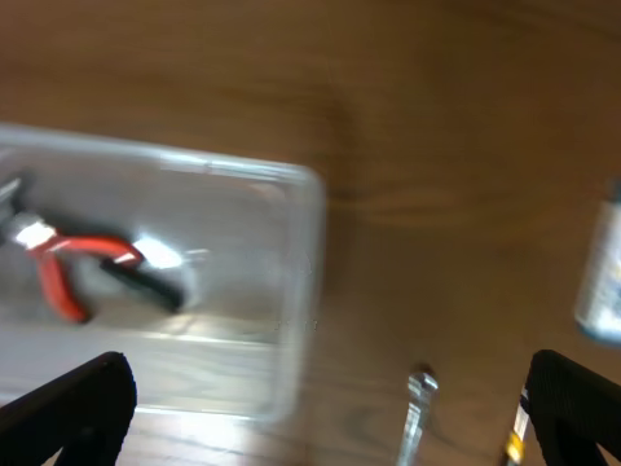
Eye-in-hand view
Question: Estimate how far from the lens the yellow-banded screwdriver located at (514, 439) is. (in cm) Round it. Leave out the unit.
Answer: 42

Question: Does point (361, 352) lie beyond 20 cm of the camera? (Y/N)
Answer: Y

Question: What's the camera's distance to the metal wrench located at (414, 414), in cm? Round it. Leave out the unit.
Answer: 41

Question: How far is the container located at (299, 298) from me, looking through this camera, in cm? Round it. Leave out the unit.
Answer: 39

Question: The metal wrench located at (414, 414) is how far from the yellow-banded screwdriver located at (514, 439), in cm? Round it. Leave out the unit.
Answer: 11

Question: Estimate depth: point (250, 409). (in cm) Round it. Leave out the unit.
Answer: 41

